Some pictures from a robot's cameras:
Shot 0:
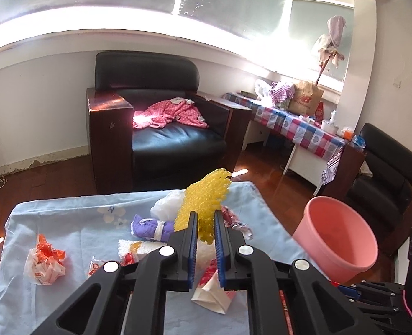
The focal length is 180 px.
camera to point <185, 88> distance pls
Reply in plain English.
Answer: It's 126.0cm away.
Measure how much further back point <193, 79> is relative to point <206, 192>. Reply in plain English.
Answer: 114.2cm behind.
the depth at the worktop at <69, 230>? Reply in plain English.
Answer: Somewhere near 21.5cm.
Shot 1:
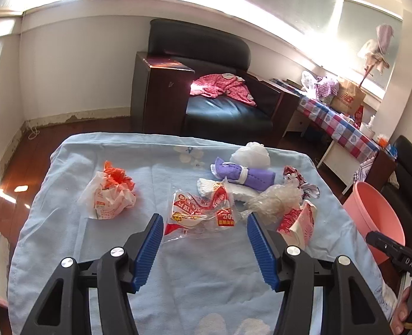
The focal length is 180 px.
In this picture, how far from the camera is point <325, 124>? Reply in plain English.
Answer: 127.0cm, roughly.
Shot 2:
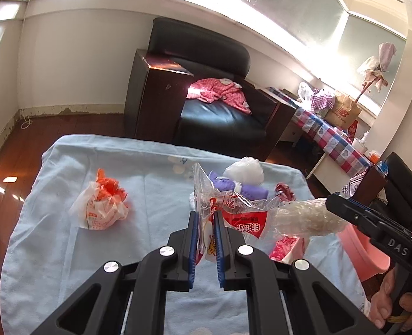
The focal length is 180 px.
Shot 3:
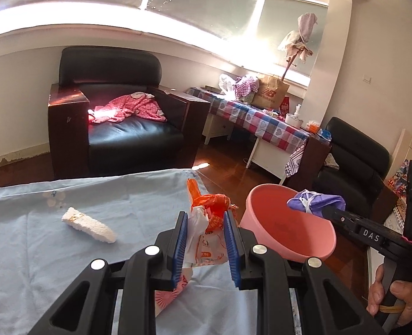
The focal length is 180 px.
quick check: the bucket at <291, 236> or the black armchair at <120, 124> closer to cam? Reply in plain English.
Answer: Going with the bucket.
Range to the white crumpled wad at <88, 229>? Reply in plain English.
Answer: Around 21.0cm.
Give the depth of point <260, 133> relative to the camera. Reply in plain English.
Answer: Around 147.2cm.
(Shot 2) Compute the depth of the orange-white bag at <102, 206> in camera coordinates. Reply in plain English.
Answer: I'd estimate 15.4cm.
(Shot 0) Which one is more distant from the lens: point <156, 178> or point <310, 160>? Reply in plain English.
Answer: I think point <310, 160>.
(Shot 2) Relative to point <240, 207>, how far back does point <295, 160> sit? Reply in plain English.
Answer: Roughly 158.4cm.
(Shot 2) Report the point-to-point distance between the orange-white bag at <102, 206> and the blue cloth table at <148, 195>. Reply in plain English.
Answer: ~8.1cm
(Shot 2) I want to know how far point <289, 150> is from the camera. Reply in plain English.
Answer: The depth is 187.6cm.
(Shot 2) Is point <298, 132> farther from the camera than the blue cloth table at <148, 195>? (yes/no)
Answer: yes
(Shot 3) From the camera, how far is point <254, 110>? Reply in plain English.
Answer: Point <254, 110> sits about 151.8cm away.
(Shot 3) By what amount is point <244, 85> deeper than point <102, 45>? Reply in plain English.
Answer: Something like 76.5cm.
